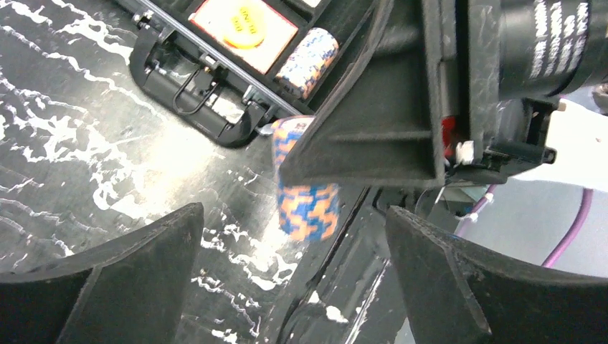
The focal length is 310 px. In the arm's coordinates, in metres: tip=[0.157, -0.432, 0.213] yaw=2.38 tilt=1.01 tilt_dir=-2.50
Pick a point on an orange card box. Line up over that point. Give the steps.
Orange card box: at (244, 25)
Going straight down, the gripper lands at: (278, 211)
Offset right in the picture ≈ -0.016 m
Offset up in the picture ≈ 0.182 m
Picture right, in the arm's axes = (cos(yaw), sin(yaw)) = (cos(2.38), sin(2.38)) = (-0.724, 0.690)
Picture up, in the arm's axes = (-sin(yaw), cos(yaw)) = (-0.690, -0.724)
Move = offset right × picture right + offset up × picture up = -0.016 × (-0.724, 0.690) + 0.182 × (-0.690, -0.724) = (-0.114, -0.143) m
Goal = tip + move = (0.157, -0.432) + (-0.114, -0.143) = (0.043, -0.575) m
Length of the move = √((-0.114)² + (-0.143)²) = 0.183 m
Lined up to begin with (within 0.02 m)? 0.183 ≥ 0.02, so no
